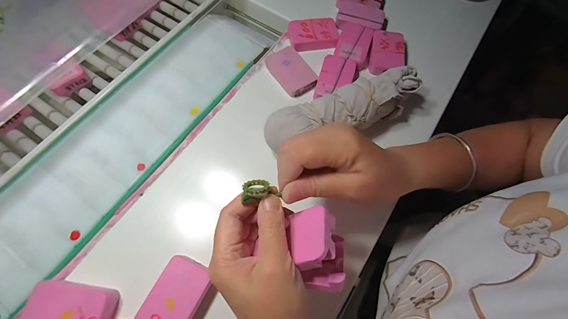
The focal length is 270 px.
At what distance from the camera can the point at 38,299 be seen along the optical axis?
0.25 m

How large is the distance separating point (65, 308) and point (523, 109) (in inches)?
58.47

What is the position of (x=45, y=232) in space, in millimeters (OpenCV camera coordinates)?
(-257, 78, 290)

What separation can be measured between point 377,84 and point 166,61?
0.28 meters

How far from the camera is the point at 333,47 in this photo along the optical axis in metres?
0.41

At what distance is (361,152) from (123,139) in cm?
28.8

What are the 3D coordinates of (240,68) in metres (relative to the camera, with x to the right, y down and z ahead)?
(-0.062, -0.129, 0.383)

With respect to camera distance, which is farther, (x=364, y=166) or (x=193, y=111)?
(x=193, y=111)

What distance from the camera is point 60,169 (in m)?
0.32

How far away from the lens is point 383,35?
0.40 metres

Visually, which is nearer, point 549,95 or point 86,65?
point 86,65

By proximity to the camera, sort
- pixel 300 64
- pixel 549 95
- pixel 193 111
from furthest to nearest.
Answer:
pixel 549 95, pixel 300 64, pixel 193 111

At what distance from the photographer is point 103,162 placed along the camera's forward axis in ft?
1.06

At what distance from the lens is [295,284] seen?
0.621 ft

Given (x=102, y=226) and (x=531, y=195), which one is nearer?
(x=531, y=195)

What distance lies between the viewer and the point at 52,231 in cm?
29.1

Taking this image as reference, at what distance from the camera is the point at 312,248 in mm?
197

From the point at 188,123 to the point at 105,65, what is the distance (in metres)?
0.17

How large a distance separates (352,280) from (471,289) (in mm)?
122

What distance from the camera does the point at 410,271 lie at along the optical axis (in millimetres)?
257

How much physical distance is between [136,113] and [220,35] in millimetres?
166

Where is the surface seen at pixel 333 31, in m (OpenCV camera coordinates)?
(0.075, -0.193, 0.406)

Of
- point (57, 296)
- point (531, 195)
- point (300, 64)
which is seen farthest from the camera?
point (300, 64)
